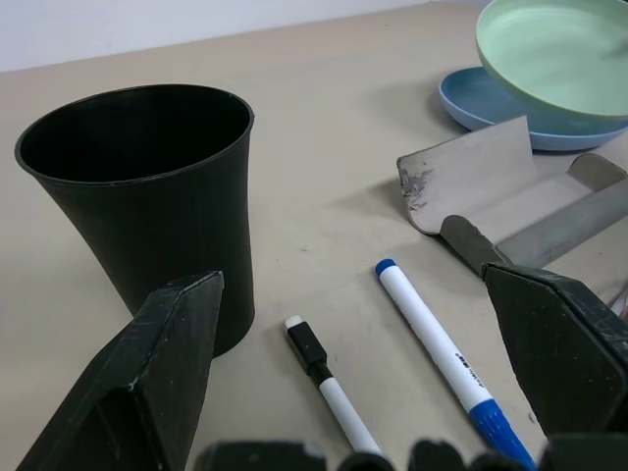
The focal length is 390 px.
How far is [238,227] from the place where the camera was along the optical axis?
163 millimetres

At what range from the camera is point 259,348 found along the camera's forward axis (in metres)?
0.204

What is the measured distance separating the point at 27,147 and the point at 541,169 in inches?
13.98

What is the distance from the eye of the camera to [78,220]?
0.429 ft

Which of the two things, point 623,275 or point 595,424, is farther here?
point 623,275

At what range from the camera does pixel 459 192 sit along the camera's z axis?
296mm

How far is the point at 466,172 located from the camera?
30.4 centimetres

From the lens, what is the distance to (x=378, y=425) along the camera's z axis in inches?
6.97

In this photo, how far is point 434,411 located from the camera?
7.19 inches

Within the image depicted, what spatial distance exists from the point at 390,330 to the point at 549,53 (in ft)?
1.147

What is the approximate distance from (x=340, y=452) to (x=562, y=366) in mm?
124

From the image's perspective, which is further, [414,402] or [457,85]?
[457,85]

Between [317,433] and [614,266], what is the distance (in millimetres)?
211

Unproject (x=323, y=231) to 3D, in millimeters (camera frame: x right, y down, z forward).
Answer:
(6, -5, 272)

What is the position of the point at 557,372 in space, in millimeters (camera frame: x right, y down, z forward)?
(47, 26, 73)

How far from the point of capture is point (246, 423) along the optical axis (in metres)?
0.175

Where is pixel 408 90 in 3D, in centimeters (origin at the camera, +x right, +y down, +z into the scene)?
(11.3, -17.8, 46.2)

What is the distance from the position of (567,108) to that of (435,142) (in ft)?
0.366

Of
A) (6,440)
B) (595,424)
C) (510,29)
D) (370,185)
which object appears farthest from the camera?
(510,29)

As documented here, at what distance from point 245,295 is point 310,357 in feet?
0.144

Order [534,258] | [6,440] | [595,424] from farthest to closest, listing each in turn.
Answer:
[534,258] → [6,440] → [595,424]

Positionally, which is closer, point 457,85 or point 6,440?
point 6,440

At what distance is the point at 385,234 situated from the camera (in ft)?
0.888
